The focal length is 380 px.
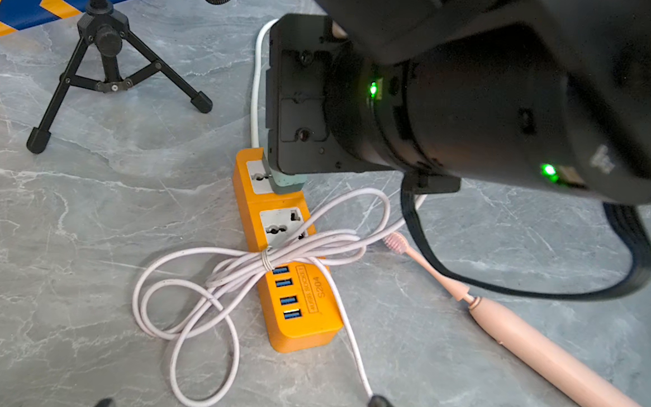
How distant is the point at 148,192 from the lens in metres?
0.307

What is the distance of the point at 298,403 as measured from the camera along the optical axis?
25.7 cm

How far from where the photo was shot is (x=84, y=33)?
0.919 feet

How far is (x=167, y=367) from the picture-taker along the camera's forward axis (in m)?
0.240

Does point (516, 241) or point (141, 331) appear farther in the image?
point (516, 241)

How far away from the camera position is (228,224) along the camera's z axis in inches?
12.40

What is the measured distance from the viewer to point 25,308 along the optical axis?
22.7cm

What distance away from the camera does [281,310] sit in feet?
0.845

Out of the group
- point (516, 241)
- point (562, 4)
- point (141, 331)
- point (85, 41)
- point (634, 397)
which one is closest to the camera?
point (562, 4)

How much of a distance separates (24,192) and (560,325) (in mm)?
459

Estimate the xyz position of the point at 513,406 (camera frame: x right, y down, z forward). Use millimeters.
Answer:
(129, 136, 306)

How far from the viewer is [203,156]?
34.6cm

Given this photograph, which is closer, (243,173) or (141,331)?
(141,331)

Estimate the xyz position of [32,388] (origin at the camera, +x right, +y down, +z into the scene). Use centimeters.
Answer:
(-18.6, 11.1, 20.6)

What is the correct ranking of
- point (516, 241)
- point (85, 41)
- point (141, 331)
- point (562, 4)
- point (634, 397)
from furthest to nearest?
point (516, 241) → point (634, 397) → point (85, 41) → point (141, 331) → point (562, 4)

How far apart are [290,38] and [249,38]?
13.68 inches

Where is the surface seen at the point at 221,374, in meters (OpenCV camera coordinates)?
(-0.073, 0.110, 0.249)

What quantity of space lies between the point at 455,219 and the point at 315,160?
0.821 feet

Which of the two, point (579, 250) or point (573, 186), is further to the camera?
point (579, 250)

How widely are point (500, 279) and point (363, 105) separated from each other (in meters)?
0.275

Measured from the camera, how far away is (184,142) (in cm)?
35.0

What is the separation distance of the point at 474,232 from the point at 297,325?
0.211 meters

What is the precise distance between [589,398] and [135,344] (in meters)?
0.320
